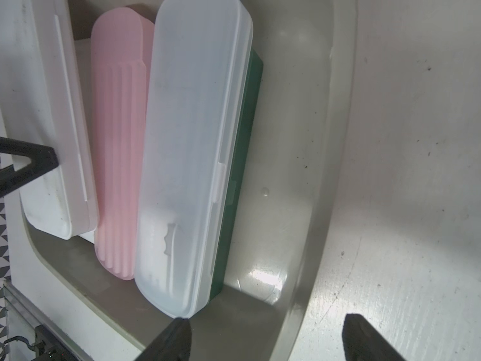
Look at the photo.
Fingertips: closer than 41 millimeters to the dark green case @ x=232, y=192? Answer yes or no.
No

